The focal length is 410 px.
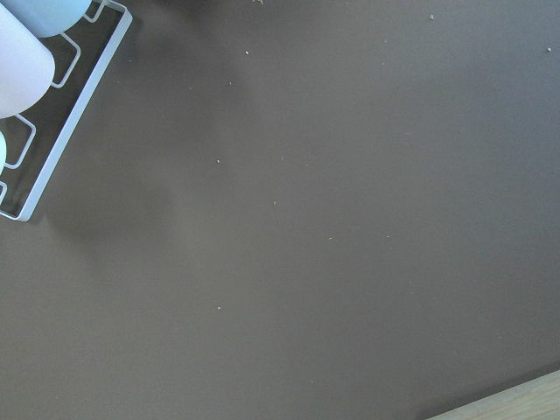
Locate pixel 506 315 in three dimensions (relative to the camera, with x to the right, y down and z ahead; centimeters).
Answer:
(19.6, 8.9, 35.2)

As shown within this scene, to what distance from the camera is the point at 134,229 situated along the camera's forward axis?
1.244 ft

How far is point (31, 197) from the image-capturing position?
38.4 cm

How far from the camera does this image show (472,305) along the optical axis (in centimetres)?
35.5

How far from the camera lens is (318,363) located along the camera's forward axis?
354 millimetres

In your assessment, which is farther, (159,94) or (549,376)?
(159,94)

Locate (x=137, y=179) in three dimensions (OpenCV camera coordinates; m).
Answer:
(-0.135, -0.031, 0.386)

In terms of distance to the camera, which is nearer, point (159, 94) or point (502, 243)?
point (502, 243)

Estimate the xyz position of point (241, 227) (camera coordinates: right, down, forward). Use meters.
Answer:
(-0.036, 0.013, 0.375)

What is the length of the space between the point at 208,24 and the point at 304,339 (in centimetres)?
31.6

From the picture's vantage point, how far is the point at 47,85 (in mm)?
295

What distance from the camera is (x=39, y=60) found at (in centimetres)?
28.6

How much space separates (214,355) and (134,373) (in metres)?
0.07

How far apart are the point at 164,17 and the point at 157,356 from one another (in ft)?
1.08

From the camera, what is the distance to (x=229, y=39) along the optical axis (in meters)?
0.40

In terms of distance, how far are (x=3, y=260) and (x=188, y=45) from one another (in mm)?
272

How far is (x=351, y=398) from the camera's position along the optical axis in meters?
0.35

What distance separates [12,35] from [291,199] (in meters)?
0.24

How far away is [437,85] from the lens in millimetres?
385

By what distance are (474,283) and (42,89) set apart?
0.38m

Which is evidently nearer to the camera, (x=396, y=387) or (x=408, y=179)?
(x=396, y=387)
